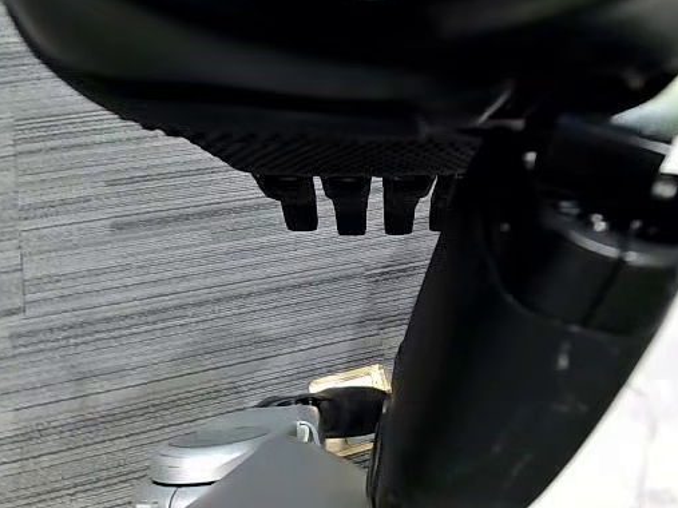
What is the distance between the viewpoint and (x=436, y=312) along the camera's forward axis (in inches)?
2.41

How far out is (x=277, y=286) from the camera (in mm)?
652

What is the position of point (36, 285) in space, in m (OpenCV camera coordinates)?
(-0.440, 0.049, 0.644)

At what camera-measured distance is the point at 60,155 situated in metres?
0.709

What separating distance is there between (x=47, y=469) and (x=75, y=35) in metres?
0.702

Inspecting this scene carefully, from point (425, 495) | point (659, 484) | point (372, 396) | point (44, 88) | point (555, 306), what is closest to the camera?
point (555, 306)

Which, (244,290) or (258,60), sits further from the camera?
(244,290)

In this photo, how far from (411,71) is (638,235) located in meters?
0.033

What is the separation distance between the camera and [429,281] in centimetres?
6.6

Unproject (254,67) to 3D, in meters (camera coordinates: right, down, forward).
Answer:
(-0.010, -0.021, 0.051)

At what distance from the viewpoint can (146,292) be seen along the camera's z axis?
0.645 meters

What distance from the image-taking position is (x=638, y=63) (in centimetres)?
4.4

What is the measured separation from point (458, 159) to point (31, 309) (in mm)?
732

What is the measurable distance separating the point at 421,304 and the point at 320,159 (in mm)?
35

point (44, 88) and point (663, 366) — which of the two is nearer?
point (663, 366)

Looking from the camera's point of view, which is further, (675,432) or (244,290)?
(244,290)

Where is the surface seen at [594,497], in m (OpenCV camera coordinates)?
(0.157, 0.151, 0.227)

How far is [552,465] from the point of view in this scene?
5.8 centimetres

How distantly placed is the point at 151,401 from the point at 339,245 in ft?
1.171

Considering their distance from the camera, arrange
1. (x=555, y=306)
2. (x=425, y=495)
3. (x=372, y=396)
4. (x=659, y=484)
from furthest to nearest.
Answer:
(x=372, y=396), (x=659, y=484), (x=425, y=495), (x=555, y=306)

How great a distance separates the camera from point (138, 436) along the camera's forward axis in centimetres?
57.9

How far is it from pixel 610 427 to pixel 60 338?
687mm

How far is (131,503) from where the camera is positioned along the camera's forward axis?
55.3 cm
